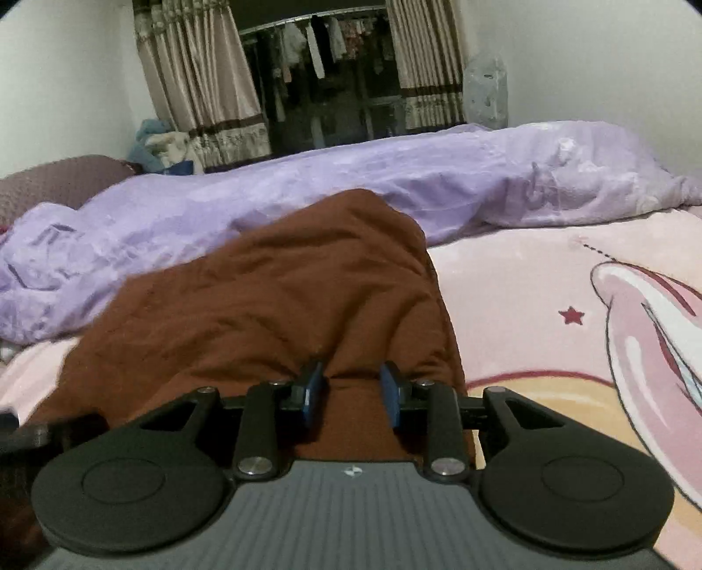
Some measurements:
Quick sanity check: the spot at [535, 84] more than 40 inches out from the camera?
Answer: yes
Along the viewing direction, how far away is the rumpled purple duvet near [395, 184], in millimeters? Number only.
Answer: 477
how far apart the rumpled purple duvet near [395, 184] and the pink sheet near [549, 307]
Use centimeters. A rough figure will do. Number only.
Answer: 31
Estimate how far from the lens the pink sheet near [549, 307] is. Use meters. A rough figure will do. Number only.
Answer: 0.25
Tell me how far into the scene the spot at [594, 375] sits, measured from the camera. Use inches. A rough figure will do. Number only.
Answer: 7
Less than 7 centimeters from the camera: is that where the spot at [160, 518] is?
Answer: yes
